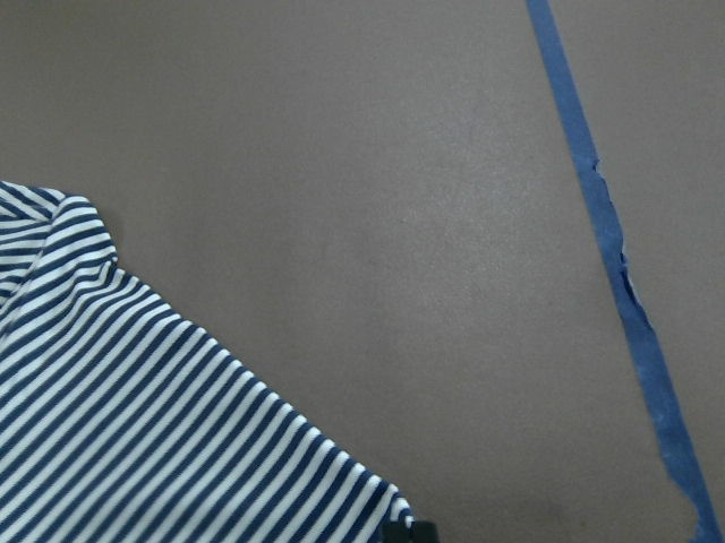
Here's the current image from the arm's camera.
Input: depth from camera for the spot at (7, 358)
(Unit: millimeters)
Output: 190
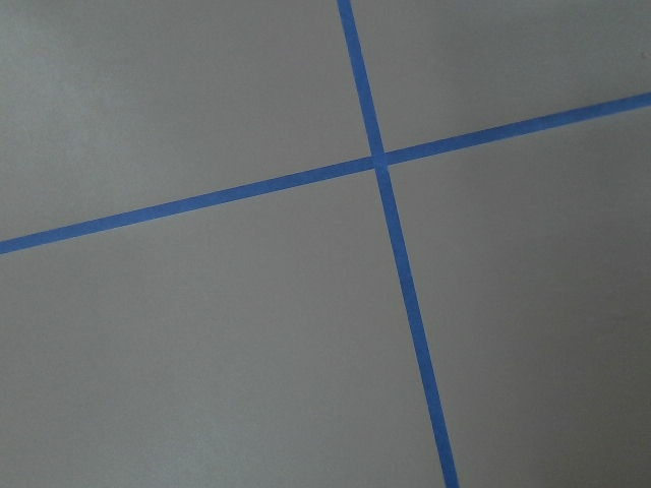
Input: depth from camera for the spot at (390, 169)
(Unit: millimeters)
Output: 362
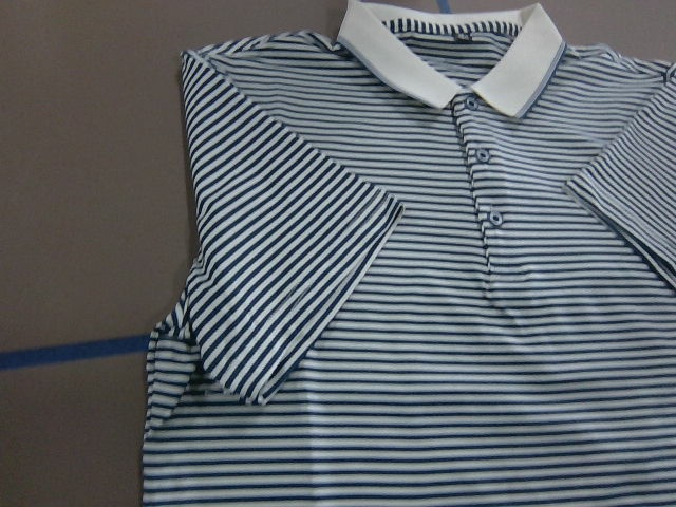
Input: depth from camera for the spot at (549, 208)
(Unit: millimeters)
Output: 356
